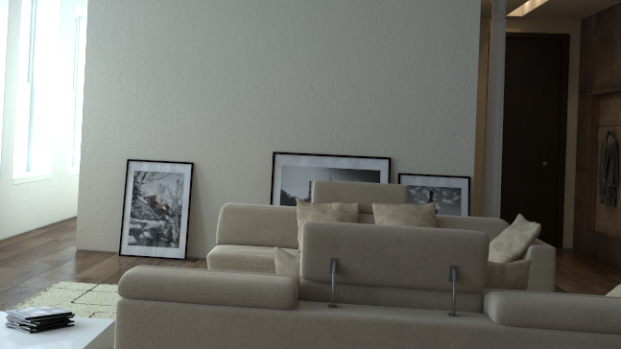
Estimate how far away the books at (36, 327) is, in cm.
475.4
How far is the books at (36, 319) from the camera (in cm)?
475.5
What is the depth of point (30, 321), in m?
4.767
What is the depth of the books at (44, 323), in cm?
475.5
